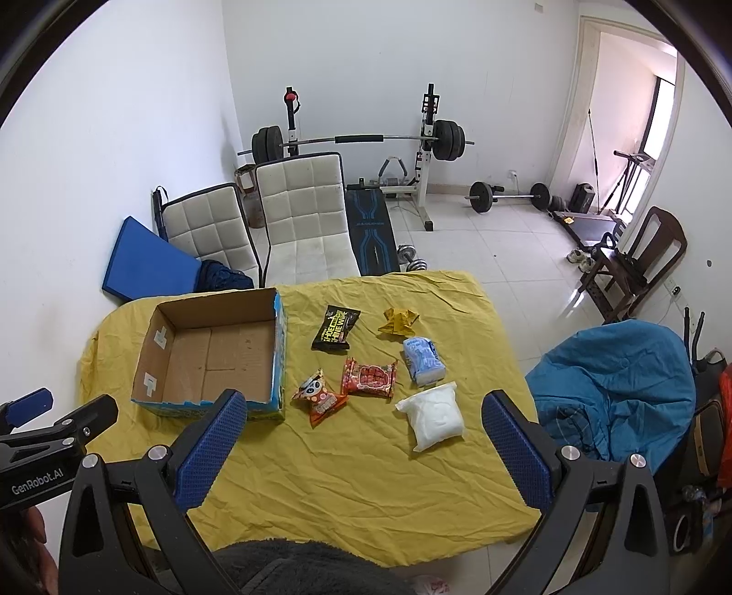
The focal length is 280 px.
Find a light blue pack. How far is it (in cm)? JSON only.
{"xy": [423, 359], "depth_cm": 57.3}
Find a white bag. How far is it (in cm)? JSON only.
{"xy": [433, 414], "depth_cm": 50.2}
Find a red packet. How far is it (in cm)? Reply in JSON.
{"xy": [368, 376], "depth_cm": 57.2}
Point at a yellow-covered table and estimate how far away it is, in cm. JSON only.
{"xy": [366, 467], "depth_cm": 46.0}
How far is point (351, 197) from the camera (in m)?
1.949
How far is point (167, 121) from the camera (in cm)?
85.5
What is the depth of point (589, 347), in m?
0.750
